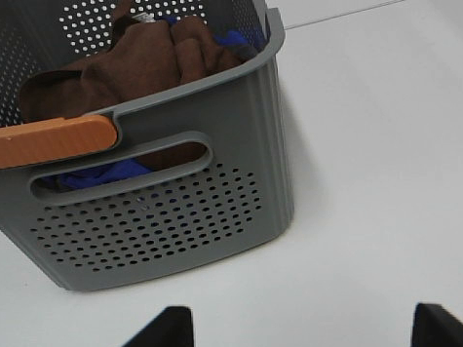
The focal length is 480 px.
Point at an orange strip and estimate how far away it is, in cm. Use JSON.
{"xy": [48, 142], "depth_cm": 28.7}
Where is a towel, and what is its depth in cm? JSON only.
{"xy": [136, 57], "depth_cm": 42.1}
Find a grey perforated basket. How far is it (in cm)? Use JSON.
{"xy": [185, 209], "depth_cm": 37.4}
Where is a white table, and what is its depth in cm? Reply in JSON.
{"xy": [449, 166], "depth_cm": 49.5}
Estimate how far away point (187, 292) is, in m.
0.43
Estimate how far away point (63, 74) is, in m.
0.47
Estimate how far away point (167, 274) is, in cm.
43.2
